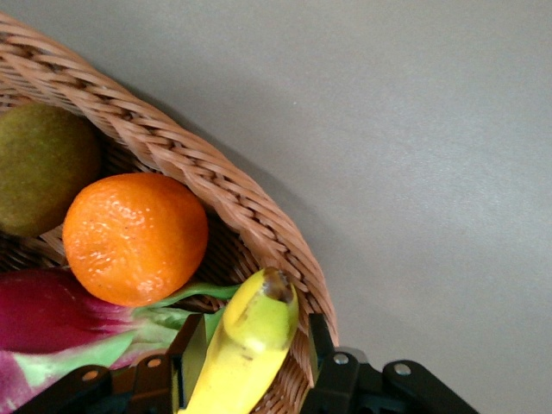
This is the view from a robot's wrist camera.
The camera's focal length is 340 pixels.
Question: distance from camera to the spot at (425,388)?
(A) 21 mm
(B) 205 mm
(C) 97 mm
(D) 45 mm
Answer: C

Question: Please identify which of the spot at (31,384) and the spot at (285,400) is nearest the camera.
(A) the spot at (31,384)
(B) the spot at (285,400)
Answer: A

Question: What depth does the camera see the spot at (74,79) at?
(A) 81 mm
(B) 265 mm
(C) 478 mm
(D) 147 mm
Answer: D

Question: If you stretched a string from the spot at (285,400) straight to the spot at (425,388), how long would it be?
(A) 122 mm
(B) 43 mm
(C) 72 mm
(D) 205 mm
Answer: A

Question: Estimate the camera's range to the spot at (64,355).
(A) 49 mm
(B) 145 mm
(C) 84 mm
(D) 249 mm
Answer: B

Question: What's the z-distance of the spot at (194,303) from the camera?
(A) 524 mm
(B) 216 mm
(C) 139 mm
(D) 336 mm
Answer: B

